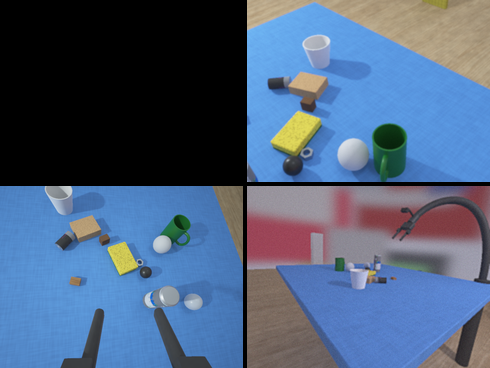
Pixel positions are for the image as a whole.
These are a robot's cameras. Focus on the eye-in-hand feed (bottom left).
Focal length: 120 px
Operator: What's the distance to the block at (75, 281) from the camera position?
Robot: 0.389 metres.
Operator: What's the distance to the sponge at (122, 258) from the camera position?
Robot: 0.429 metres.
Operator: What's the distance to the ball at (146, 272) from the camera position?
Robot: 0.415 metres.
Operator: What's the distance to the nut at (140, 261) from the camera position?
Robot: 0.460 metres.
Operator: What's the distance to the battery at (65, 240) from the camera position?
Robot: 0.402 metres.
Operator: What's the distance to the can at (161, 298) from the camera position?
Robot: 0.302 metres.
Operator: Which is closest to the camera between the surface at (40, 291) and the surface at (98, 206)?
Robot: The surface at (40, 291).
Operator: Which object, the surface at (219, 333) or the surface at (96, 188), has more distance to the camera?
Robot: The surface at (96, 188).
